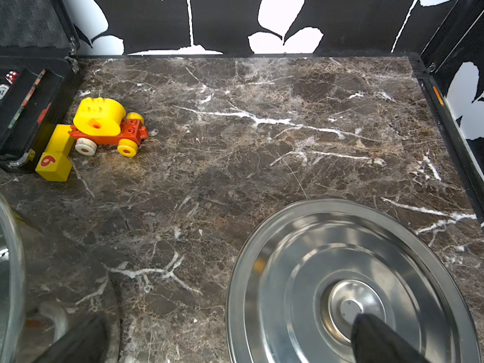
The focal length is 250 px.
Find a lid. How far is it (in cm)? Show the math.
Location: (332, 262)
Edges: (228, 299), (462, 297)
Size in the image = √((462 − 228)² + (299 − 297)²) = 234 px
True size ≈ 26.5 cm
Distance from the camera = focal length × true size ÷ size in the image = 250 × 26.5 ÷ 234 = 28.3 cm
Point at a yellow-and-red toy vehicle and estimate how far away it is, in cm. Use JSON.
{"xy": [104, 124], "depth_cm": 34.8}
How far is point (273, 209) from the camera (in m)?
0.342
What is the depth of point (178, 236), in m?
0.328
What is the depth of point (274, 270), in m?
0.298
